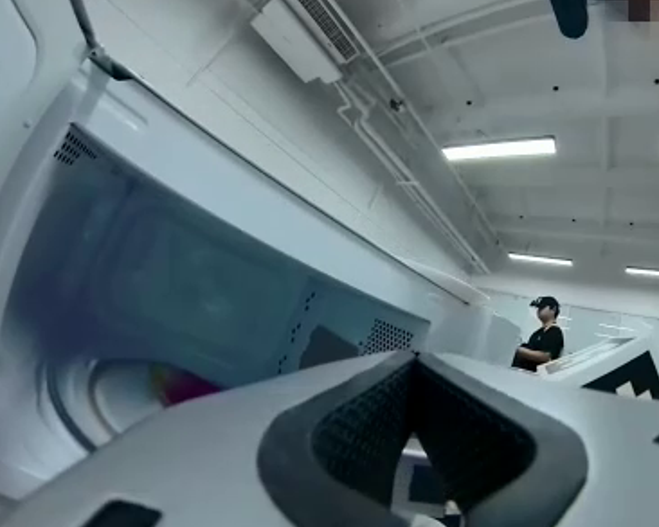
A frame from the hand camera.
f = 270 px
(1) How far from the camera would you say the surface at (562, 169) is, in m?
Solution: approx. 2.64 m
(2) How much is the distance from the surface at (256, 31) to the surface at (343, 130), in m?
Solution: approx. 1.50 m
(3) Estimate the extra distance from the camera to the surface at (256, 31) compared with the surface at (467, 45). I need it in m.
Solution: approx. 0.42 m
(4) ok so the surface at (343, 130) and the surface at (433, 216), which one is further away from the camera in this shot
Solution: the surface at (433, 216)
(5) From the surface at (614, 94), how far is the surface at (467, 45), in m?
Solution: approx. 1.60 m
(6) Can you estimate how far the surface at (409, 36) is from the surface at (562, 169), in m?
Solution: approx. 2.75 m
(7) What distance is the surface at (614, 94) from the camera at, in m?
Solution: approx. 1.32 m
(8) The surface at (409, 36) — depth, in m?
Solution: approx. 1.90 m
